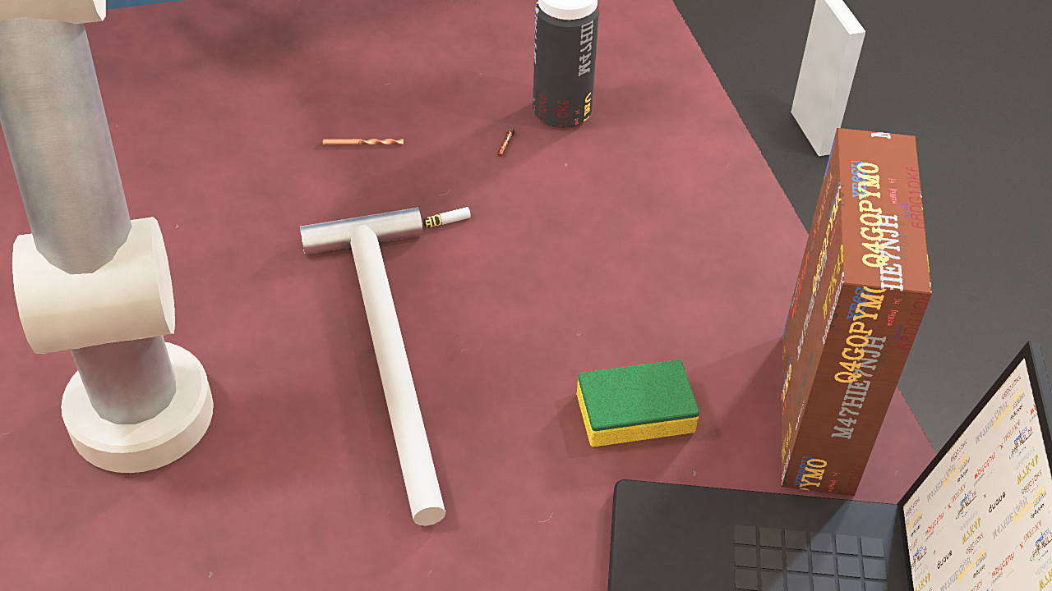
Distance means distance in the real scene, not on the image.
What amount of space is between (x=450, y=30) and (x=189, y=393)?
57.6cm

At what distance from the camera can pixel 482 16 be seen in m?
1.41

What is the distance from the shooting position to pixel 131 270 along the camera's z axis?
860 millimetres

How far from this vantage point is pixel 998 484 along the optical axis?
808mm

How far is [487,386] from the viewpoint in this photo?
1043 mm

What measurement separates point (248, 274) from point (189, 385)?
16.1 centimetres

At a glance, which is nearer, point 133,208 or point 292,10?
point 133,208

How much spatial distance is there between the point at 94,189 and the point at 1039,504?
639 millimetres

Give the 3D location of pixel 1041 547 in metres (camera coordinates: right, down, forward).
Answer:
(0.308, 0.151, 0.740)

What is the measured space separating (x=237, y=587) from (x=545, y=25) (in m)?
0.59

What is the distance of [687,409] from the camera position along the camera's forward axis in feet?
3.27

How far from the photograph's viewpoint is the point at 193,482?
97.3 centimetres

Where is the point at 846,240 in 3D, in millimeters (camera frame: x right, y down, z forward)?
(215, -37, 832)

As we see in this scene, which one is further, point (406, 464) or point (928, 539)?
point (406, 464)

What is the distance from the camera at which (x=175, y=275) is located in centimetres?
112.3

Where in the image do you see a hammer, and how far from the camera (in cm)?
[388, 342], 104.0 cm

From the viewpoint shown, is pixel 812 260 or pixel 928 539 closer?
pixel 928 539

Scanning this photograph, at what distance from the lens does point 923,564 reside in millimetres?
891
